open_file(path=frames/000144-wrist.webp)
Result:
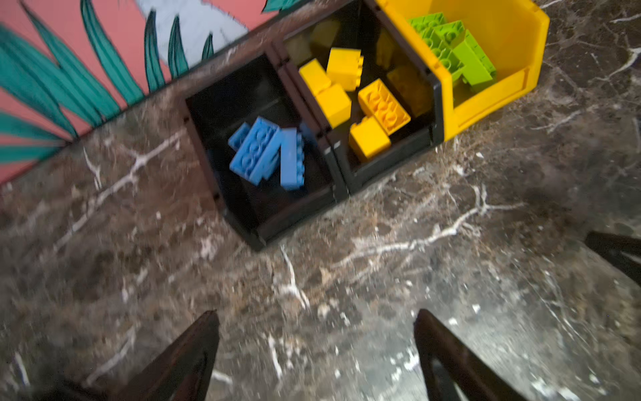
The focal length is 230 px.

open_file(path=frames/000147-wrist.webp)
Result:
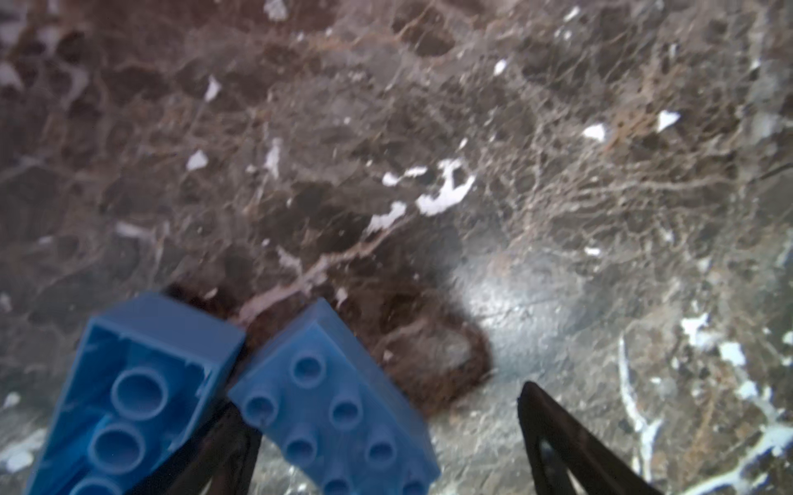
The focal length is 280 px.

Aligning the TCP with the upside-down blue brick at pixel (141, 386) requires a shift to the left.
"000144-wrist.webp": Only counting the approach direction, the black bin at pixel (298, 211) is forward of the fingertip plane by 146 mm.
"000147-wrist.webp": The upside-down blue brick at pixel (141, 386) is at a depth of 74 mm.
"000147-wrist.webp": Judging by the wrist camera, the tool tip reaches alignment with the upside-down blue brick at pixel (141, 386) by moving up.
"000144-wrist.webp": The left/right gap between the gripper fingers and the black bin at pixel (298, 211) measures 14 mm left.
